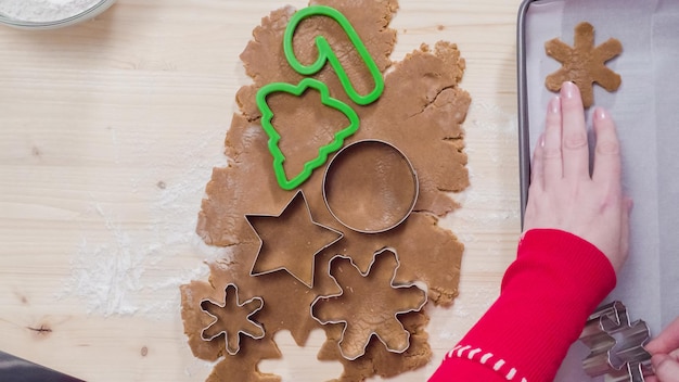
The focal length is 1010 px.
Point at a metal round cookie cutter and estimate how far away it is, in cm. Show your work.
Position in the image: (370, 187)
Opposite edges: (323, 180), (418, 193)
Size in pixels = sqrt((418 - 323)**2 + (193 - 180)**2) = 96 px
True size ~ 9.0 cm
Distance from the camera = focal length * true size / size in pixels = 1010 * 9.0 / 96 = 94.7 cm
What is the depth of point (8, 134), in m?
0.99
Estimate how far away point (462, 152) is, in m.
0.96
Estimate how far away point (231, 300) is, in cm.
96.1
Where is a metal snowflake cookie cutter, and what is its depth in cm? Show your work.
Position in the image: (369, 306)
Opposite edges: (311, 304), (421, 308)
Size in pixels = sqrt((421 - 311)**2 + (308 - 304)**2) = 110 px
True size ~ 10.3 cm
Distance from the camera = focal length * true size / size in pixels = 1010 * 10.3 / 110 = 94.6 cm
